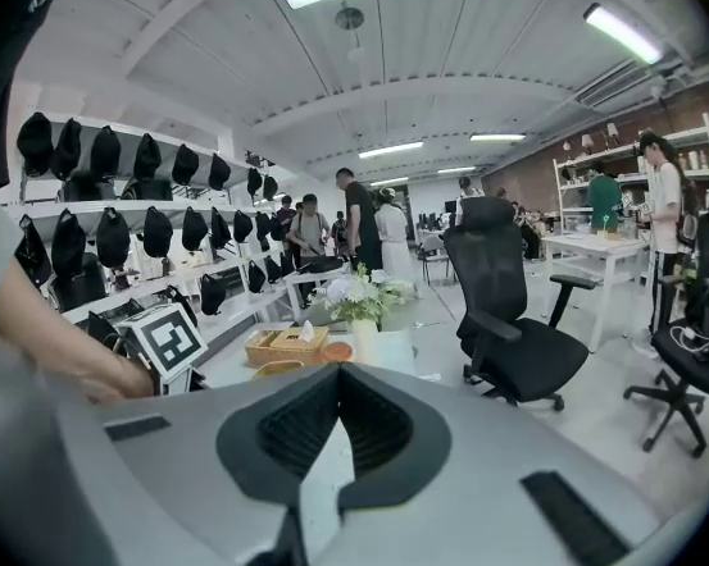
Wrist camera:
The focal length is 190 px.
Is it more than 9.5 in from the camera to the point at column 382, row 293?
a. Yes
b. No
a
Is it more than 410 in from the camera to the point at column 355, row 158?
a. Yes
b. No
b
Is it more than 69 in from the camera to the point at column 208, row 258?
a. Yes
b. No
a
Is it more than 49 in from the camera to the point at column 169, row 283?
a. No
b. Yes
a
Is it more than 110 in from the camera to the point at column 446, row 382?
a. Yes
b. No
b
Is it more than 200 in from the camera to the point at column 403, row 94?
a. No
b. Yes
a
